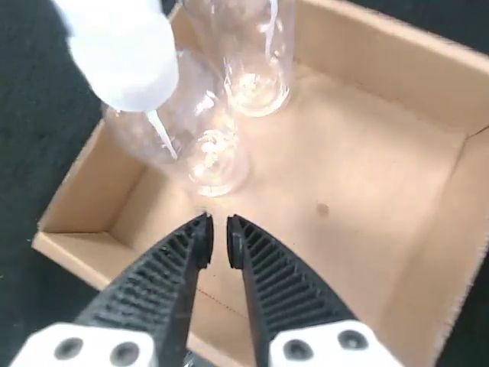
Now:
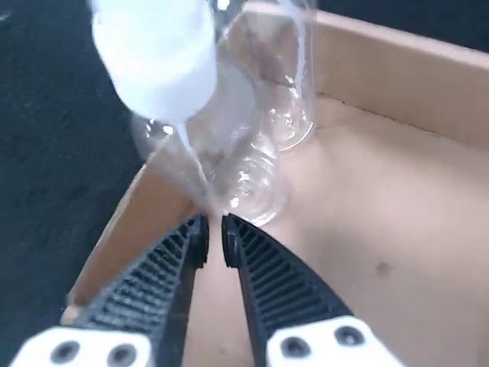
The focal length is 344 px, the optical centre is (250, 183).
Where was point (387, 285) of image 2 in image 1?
[316, 219]
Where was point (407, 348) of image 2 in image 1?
[328, 269]
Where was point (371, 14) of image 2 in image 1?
out of view
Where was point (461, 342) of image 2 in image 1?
[371, 265]
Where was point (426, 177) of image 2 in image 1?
[356, 128]
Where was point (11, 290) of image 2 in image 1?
out of view
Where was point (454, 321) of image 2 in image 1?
[367, 248]
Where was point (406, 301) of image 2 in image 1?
[329, 232]
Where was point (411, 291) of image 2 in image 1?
[334, 224]
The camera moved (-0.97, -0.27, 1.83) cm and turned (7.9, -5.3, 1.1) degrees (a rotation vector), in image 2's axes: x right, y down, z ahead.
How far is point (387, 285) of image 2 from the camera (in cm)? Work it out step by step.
In image 1: (316, 219)
Lens distortion: small
With the camera's turn undone = (316, 219) rotated by (-7.9, 5.3, -1.1) degrees = (353, 268)
Disparity in x = 353 - 387 = -34 px
Pixels from centre = 353 - 250 = 103 px
Depth = (focal length × move right - pixels from centre × move ahead) / disparity = (344 × (-0.97) - 103 × 1.83) / (-34) = (-333.68 - 188.49) / (-34) = -522.17 / (-34) = 15.4 cm
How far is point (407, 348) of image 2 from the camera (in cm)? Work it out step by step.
In image 1: (328, 269)
Lens distortion: small
With the camera's turn undone = (328, 269) rotated by (-7.9, 5.3, -1.1) degrees = (369, 323)
Disparity in x = 369 - 407 = -38 px
Pixels from centre = 369 - 250 = 119 px
Depth = (focal length × move right - pixels from centre × move ahead) / disparity = (344 × (-0.97) - 119 × 1.83) / (-38) = (-333.68 - 217.77) / (-38) = -551.45 / (-38) = 14.5 cm
